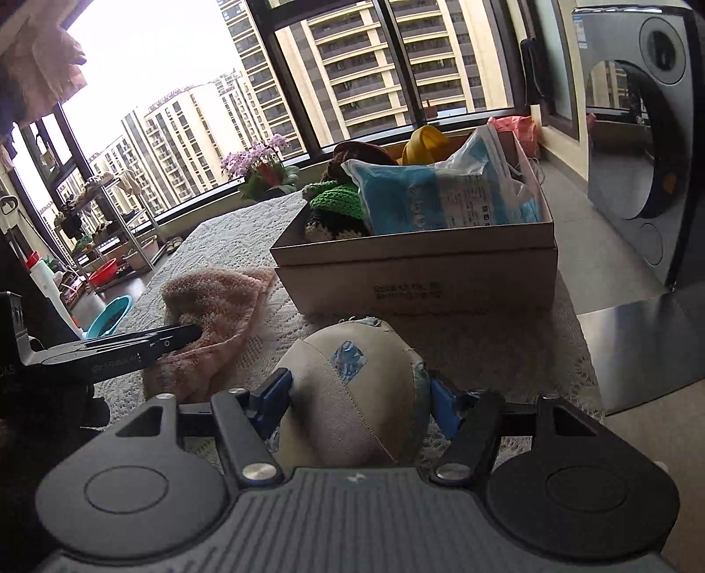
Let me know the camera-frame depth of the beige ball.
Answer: 4 inches
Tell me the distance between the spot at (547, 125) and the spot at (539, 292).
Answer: 69 inches
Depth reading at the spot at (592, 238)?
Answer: 38 inches
